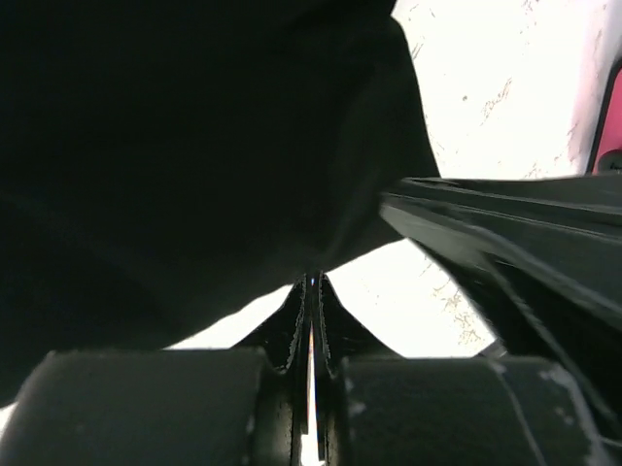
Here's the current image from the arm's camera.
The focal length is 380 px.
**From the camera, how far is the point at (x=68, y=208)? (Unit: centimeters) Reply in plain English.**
Relative to the camera, the point at (x=68, y=208) sits at a depth of 16.2 cm.

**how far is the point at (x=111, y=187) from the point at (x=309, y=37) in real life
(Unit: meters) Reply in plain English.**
A string stretched from the point at (x=309, y=37) to the point at (x=111, y=187) would measure 0.114 m.

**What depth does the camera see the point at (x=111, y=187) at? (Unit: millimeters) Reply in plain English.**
The camera is separated from the point at (x=111, y=187) by 166 mm.

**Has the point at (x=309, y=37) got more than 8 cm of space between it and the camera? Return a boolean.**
true

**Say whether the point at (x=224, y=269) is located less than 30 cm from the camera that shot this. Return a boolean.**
true

